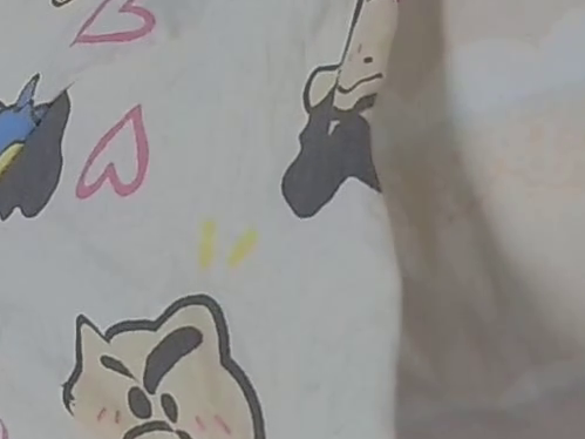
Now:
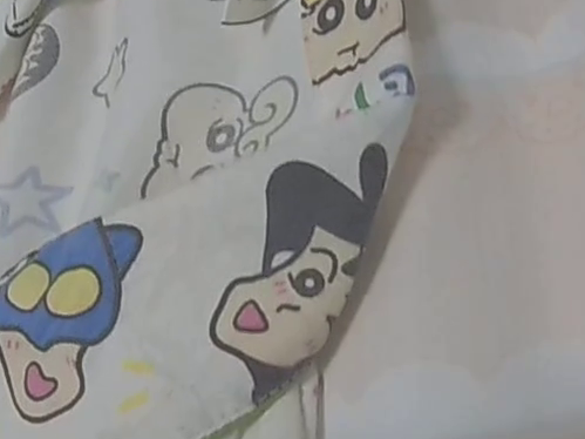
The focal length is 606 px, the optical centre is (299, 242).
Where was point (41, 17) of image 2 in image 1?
out of view
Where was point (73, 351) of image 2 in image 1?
out of view
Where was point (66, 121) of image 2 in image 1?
out of view
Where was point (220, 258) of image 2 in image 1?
out of view
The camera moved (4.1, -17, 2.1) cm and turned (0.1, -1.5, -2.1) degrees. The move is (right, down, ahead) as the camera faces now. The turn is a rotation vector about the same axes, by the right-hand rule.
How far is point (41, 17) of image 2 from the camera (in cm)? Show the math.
In image 1: out of view, so can't triangulate
Estimated depth ≈ 20.5 cm
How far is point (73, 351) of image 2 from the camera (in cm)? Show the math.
In image 1: out of view, so can't triangulate
Estimated depth ≈ 13.6 cm
